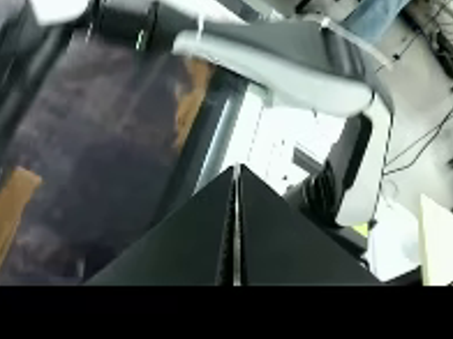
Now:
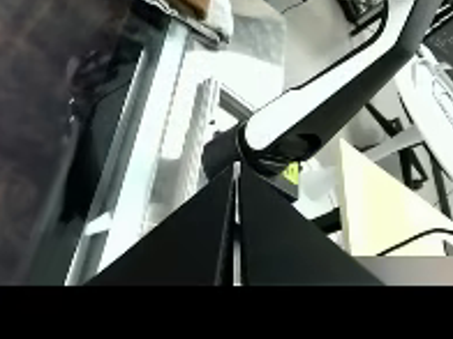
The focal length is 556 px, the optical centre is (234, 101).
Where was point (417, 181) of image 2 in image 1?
out of view
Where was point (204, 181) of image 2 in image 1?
hidden
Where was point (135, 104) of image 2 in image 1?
[213, 162]
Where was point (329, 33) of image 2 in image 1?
[427, 90]
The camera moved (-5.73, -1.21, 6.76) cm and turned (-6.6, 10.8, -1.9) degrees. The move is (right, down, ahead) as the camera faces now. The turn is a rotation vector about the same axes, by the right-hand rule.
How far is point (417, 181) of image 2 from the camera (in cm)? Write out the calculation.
Same point in image 1: out of view, so can't triangulate
Estimated depth ≈ 291.0 cm
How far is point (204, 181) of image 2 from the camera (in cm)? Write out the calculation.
Same point in image 1: hidden, so can't triangulate
Estimated depth ≈ 75.8 cm
